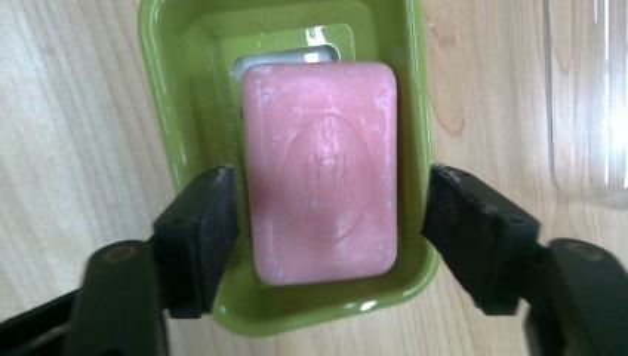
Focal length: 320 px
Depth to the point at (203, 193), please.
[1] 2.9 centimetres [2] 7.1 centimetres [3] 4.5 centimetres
[2]
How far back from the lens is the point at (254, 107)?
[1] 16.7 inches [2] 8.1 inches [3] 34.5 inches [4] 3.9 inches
[4]
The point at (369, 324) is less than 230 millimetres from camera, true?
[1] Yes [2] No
[1]
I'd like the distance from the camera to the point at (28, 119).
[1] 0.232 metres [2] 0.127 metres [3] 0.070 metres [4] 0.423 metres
[2]
